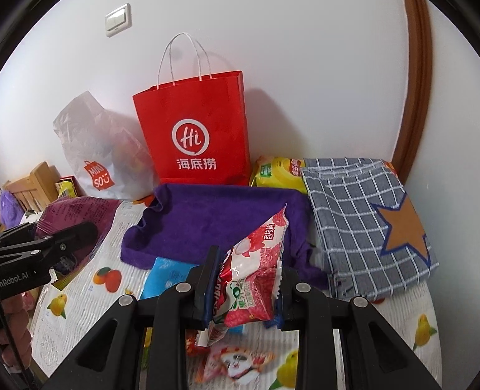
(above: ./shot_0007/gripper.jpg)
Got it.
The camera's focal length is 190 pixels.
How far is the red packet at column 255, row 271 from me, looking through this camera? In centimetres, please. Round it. approximately 8 cm
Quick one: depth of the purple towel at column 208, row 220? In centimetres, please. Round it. approximately 40 cm
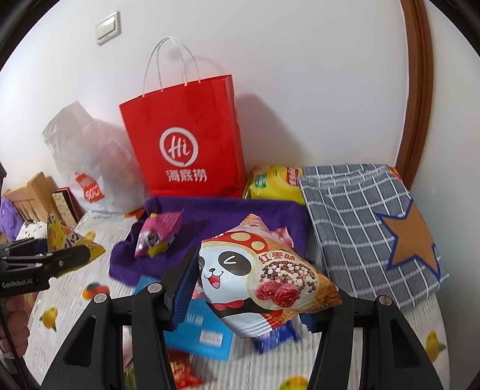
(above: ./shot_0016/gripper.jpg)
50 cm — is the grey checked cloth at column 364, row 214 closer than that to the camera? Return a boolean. true
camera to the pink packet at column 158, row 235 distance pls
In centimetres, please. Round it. approximately 31 cm
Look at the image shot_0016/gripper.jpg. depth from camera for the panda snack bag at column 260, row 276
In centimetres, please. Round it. approximately 7 cm
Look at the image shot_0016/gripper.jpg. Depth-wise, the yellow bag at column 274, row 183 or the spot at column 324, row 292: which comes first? the spot at column 324, row 292
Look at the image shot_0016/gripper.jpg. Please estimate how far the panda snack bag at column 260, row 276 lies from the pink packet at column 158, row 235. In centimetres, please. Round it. approximately 29 cm
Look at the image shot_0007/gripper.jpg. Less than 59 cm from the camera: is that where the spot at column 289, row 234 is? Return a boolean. true
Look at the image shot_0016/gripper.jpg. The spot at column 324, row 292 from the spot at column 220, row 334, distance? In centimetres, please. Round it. approximately 17 cm
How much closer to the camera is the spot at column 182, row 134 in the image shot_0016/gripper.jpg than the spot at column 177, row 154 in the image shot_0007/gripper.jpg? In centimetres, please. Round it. 7 cm
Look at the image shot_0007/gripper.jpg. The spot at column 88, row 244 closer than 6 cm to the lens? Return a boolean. false
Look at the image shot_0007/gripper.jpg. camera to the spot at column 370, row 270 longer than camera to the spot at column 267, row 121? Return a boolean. false
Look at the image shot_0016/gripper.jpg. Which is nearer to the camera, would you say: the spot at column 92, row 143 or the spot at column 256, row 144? the spot at column 92, row 143
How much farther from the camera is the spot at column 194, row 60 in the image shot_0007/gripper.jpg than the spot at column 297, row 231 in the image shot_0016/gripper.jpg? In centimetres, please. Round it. 5 cm
